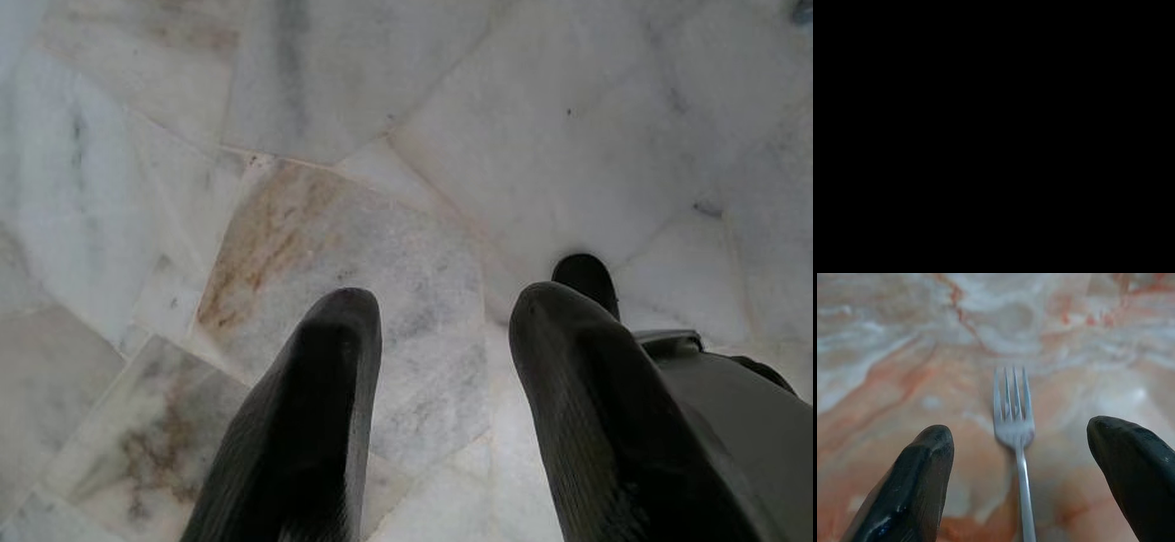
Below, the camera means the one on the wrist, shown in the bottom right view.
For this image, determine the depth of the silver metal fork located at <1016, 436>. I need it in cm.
13.0

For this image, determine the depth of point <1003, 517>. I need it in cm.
10.8

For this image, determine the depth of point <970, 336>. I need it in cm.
19.8

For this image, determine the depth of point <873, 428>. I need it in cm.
14.1

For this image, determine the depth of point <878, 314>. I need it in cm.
23.1

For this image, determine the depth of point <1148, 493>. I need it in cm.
6.7

